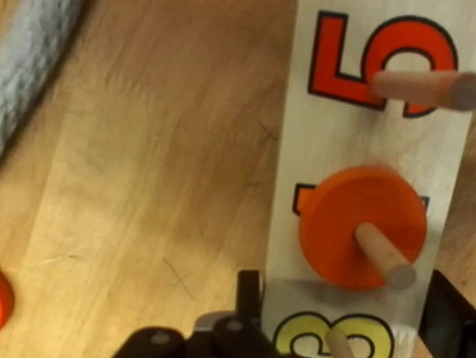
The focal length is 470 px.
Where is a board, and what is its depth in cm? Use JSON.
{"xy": [358, 36], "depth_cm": 12.9}
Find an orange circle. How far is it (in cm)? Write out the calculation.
Pixel: (364, 194)
Edges: (311, 265), (411, 187)
Apparent span = sqrt((411 - 311)^2 + (265 - 187)^2) = 127 px
Real span: about 3.7 cm
Depth = focal length * real span / apparent span = 470 * 3.7 / 127 = 13.7 cm
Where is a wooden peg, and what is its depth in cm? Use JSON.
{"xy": [442, 89], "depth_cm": 9.0}
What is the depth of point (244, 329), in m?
0.121
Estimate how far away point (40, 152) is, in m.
0.188
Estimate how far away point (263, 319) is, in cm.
15.7
